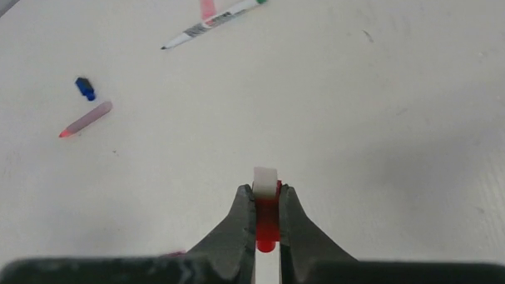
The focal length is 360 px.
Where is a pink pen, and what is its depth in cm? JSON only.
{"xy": [86, 119], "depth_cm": 45.5}
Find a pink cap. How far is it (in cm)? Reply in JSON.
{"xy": [206, 0], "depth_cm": 37.3}
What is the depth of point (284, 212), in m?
0.110
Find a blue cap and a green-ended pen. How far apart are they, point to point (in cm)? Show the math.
Blue cap: at (85, 87), depth: about 44.8 cm
Green-ended pen: at (211, 21), depth: about 36.0 cm
Gap in the image plane: about 18.1 cm
Depth gap = 44.8 - 36.0 = 8.8 cm
Straight-line distance = sqrt(gap in the image plane^2 + depth gap^2) = sqrt(18.1^2 + 8.8^2) = 20.1 cm
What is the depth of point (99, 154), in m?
0.447
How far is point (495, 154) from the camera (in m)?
0.249
